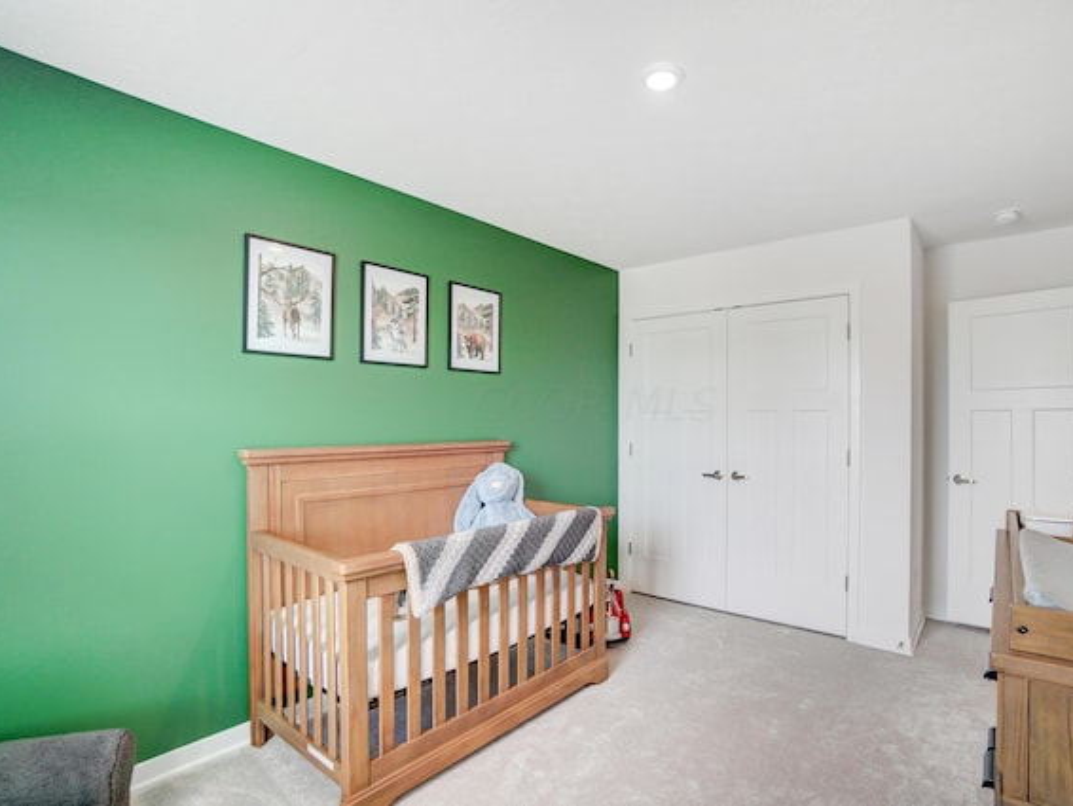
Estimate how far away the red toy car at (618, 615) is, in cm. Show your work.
Edges: (618, 580), (618, 643)
Actual span ≈ 33.3 cm
Span in the image = 643 - 580 = 63 px
Focal length ≈ 560 px
Depth = focal length × actual span / span in the image = 560 × 33.3 / 63 = 296.0 cm
